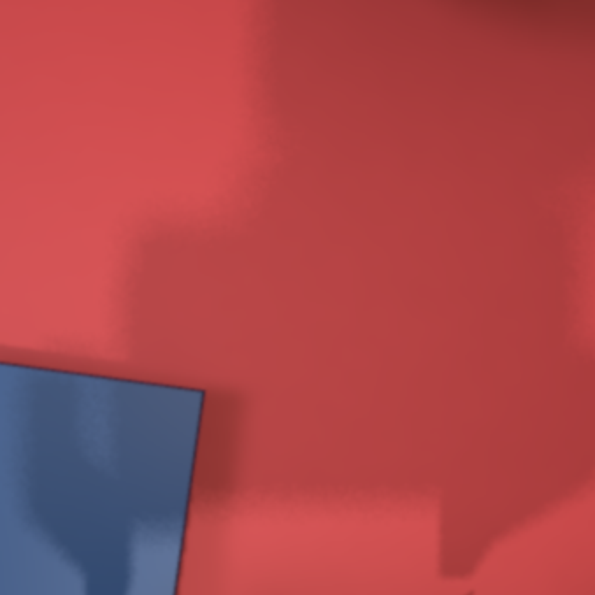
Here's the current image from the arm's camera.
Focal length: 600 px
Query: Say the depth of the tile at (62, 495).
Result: 13.1 cm or so.
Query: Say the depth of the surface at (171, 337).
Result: 14.4 cm or so.
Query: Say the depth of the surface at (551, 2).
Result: 15.7 cm or so.
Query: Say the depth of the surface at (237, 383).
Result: 14.4 cm or so.
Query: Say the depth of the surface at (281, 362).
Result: 14.5 cm or so.
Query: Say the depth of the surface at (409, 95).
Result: 15.3 cm or so.
